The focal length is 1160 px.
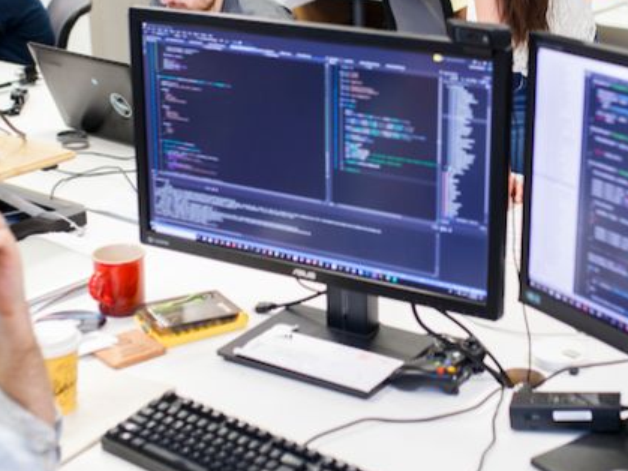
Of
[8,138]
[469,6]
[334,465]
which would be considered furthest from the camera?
[469,6]

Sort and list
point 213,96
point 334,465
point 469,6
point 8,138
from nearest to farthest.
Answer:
1. point 334,465
2. point 213,96
3. point 8,138
4. point 469,6

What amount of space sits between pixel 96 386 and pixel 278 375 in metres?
0.25

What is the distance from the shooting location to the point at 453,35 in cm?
144

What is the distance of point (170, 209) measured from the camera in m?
1.76

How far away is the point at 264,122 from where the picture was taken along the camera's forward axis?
1.62 metres

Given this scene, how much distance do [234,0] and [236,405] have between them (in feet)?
4.98

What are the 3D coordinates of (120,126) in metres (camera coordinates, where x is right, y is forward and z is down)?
(-0.44, 2.69, -0.25)

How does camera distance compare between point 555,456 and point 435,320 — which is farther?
point 435,320

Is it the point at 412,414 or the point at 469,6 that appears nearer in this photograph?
the point at 412,414

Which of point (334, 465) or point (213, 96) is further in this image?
point (213, 96)

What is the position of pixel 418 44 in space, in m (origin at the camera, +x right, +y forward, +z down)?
(0.13, 1.46, -0.24)

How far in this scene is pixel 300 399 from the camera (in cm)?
159

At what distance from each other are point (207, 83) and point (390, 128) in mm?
289

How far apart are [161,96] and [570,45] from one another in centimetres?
63

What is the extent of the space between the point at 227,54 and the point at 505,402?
612mm

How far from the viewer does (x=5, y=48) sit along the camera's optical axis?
3.69 m

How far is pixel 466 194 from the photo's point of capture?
151 centimetres

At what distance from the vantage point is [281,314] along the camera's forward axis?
1.82 m

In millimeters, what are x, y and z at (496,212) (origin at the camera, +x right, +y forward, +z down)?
(236, 1493, -30)

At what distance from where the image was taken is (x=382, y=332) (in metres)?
1.75

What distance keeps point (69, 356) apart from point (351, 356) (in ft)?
1.29

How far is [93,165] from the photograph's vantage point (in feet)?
8.54
